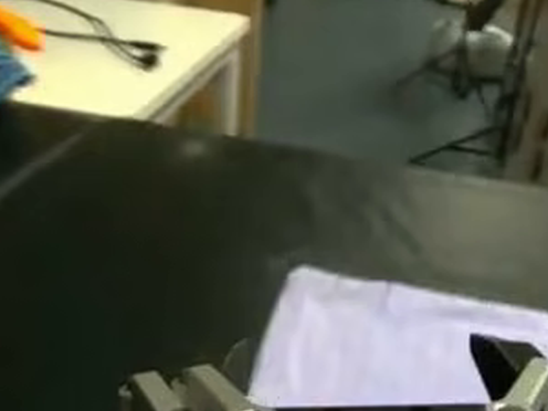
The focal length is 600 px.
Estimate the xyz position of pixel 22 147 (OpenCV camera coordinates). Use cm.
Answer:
(-24.3, -5.7, 61.4)

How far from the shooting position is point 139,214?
51.9cm

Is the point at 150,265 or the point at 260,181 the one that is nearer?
the point at 150,265

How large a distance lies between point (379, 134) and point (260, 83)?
820 millimetres

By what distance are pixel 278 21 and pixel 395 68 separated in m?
1.188

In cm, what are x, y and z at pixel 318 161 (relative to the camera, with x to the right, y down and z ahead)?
(4.8, -4.6, 62.6)

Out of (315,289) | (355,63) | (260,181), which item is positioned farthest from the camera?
(355,63)

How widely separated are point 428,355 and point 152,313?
0.609 feet

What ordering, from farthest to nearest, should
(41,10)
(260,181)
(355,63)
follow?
(355,63) → (41,10) → (260,181)

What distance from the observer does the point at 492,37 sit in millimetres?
3453

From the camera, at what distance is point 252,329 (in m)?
0.401

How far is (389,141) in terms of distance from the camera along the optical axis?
8.818 feet

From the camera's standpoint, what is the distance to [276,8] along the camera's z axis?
483.0cm

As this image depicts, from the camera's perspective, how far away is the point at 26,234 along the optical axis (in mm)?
484

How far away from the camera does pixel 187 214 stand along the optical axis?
1.718 feet

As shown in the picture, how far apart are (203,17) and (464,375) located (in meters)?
0.938

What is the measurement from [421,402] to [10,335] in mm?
255

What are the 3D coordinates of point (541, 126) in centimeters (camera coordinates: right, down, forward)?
(76.6, -22.5, 164.3)

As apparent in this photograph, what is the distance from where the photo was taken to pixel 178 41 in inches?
39.23

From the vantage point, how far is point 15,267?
1.463 feet

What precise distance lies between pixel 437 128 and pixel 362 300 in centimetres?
257.2

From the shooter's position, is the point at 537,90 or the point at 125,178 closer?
the point at 125,178
